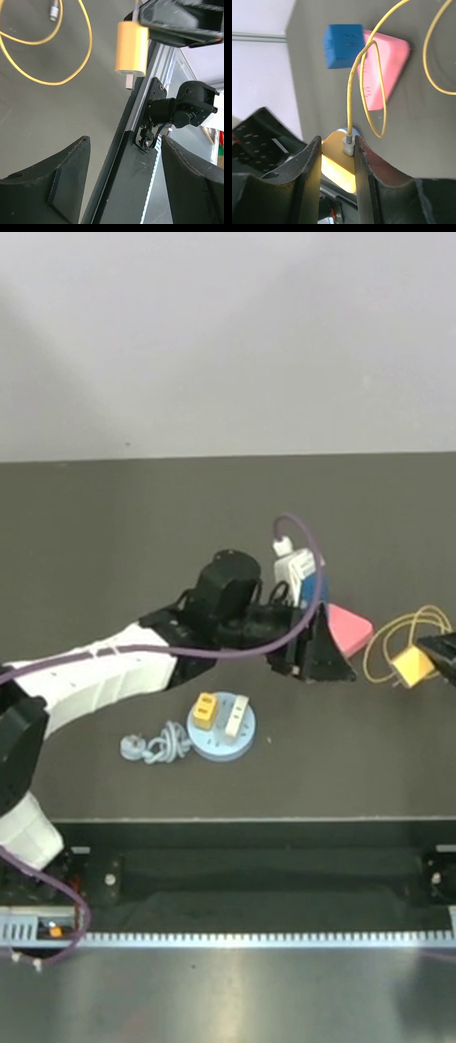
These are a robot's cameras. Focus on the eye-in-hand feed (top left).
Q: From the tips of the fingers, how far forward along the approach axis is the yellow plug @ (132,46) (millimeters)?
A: about 72 mm
